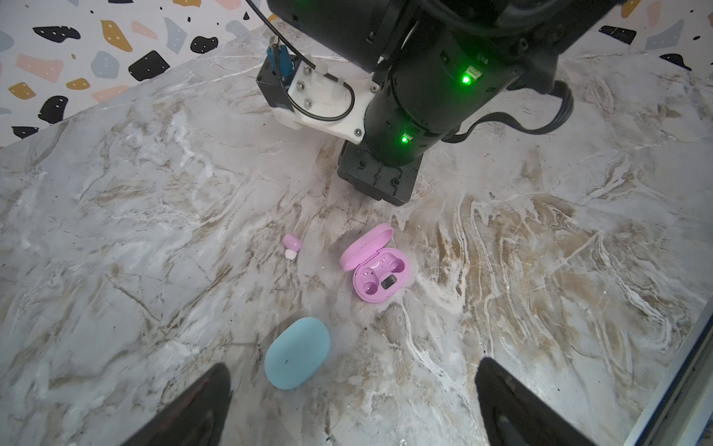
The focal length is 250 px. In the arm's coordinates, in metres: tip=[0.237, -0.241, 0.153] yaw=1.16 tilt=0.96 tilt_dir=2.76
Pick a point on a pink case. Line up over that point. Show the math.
Pink case: pixel (380, 262)
Going straight down, the gripper lands at: (356, 379)
Error right in the picture ≈ 0.025 m
Error up in the picture ≈ 0.093 m
Picture right, in the arm's axes = (cos(yaw), sin(yaw)) = (cos(1.16), sin(1.16)) = (0.399, 0.917)
Picture up, in the arm's axes = (-sin(yaw), cos(yaw)) = (-0.917, 0.399)
Move = error right × picture right + error up × picture up = 0.025 × (0.399, 0.917) + 0.093 × (-0.917, 0.399) = (-0.075, 0.060) m
Goal = tip + move = (0.237, -0.241) + (-0.075, 0.060) = (0.162, -0.181) m
Length of the move = √((-0.075)² + 0.060²) = 0.096 m
Lined up before moving (within 0.02 m)? 0.096 ≥ 0.02, so no
